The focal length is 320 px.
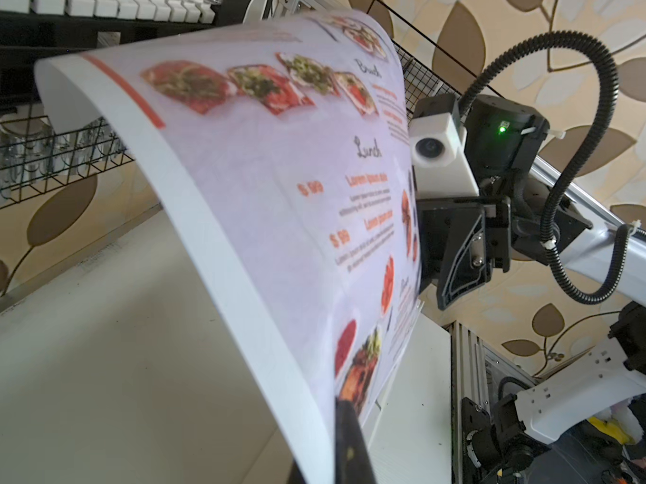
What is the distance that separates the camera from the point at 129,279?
523mm

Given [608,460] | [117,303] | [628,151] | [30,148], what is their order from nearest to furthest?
[30,148], [117,303], [628,151], [608,460]

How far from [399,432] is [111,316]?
0.507 m

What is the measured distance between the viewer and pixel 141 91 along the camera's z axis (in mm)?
69

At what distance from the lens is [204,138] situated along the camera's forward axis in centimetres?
7.2

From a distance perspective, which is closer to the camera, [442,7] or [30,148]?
[30,148]

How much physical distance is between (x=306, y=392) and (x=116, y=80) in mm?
74

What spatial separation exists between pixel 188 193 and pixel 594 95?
74.5 centimetres

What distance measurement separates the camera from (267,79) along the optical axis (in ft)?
0.320

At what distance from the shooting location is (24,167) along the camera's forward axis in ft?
0.567

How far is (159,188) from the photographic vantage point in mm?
62

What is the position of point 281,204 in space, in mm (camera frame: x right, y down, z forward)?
(-10, -9, 82)

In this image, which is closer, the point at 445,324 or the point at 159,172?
the point at 159,172

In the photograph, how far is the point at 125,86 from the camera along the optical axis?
0.068m

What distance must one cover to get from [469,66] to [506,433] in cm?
62.9

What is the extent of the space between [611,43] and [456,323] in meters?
0.643

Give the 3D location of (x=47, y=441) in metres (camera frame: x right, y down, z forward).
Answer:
(-0.303, 0.206, 0.362)

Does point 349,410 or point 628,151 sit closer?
point 349,410

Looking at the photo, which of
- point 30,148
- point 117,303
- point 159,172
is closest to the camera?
point 159,172

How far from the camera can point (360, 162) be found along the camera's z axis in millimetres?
121

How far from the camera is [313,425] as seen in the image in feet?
0.227

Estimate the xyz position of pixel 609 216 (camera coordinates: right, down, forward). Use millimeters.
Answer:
(572, -47, 613)

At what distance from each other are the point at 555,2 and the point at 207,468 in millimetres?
845
